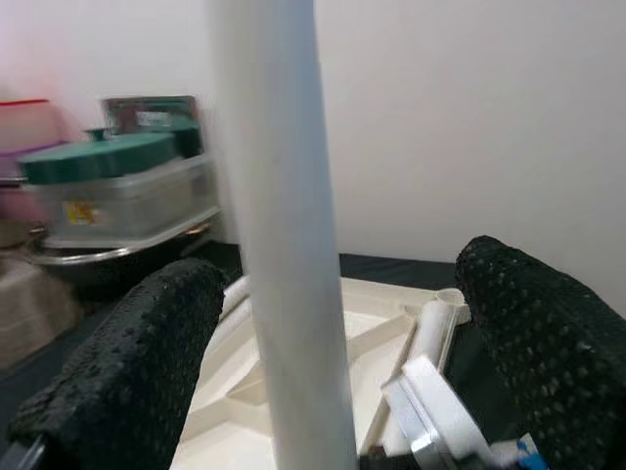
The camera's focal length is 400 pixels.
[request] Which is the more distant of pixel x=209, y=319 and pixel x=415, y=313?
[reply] My answer is pixel x=415, y=313.
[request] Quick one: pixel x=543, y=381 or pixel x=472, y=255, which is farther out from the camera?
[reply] Pixel x=472, y=255 sits farther back.
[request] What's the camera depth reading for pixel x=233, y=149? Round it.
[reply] Maybe 4 inches.
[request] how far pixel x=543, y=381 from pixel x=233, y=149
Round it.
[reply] Around 3 inches.
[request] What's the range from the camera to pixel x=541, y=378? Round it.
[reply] 3 inches from the camera.
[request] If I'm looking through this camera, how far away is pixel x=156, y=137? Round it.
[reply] That's 31 inches.
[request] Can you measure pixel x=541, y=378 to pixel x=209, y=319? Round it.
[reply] It comes to 3 inches.
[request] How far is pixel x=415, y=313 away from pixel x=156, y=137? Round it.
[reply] About 23 inches.
